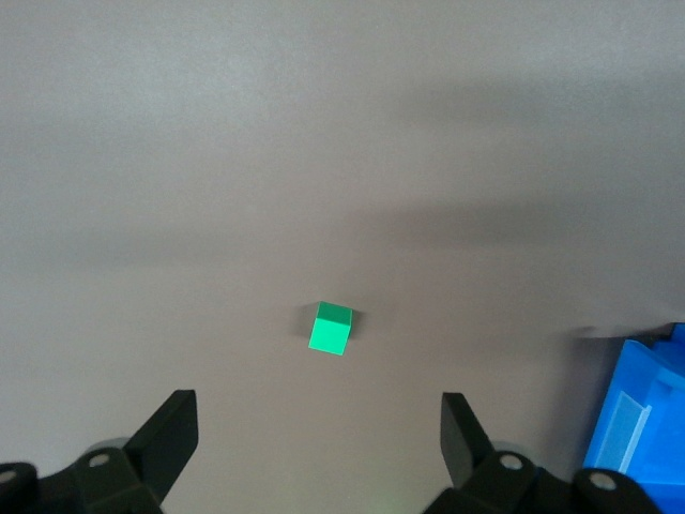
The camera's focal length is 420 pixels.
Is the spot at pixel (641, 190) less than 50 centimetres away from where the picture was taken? Yes.
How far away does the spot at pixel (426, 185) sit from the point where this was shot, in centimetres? 37.1
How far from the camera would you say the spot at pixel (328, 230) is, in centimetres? 39.3
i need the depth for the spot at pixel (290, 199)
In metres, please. 0.383
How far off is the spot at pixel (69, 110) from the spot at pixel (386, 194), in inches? 11.5
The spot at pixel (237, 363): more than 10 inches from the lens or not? Yes.
